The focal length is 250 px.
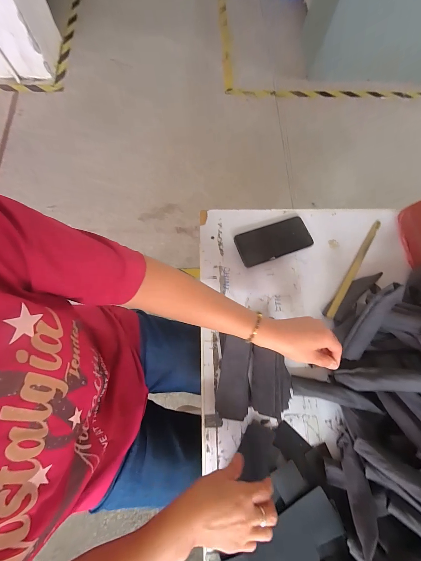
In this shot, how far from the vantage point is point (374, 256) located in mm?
551

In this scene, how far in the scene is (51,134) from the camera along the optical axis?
5.450 ft

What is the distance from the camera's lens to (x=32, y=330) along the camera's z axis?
9.09 inches

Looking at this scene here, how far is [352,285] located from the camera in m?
0.530

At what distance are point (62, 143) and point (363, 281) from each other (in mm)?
1963

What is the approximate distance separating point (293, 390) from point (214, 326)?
205 mm

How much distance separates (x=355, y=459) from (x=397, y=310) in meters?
0.253

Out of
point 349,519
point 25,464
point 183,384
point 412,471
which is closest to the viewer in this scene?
point 25,464

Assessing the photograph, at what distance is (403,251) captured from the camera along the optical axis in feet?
1.816

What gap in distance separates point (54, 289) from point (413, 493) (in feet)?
1.658

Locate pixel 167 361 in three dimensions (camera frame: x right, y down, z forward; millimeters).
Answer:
(-90, 169, 517)

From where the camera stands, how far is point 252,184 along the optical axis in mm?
1576

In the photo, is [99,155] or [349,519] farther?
[99,155]

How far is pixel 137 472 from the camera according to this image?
18.18 inches

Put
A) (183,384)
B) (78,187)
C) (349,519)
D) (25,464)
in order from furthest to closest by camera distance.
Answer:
1. (78,187)
2. (183,384)
3. (349,519)
4. (25,464)

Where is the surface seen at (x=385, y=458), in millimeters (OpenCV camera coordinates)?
(252, 255, 354)

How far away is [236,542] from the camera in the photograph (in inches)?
12.28

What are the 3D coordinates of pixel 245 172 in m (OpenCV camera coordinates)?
(0.222, -0.692, 1.583)

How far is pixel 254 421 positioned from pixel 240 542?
15.8 cm

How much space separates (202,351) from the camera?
48.1 cm

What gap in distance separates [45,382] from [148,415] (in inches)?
14.19
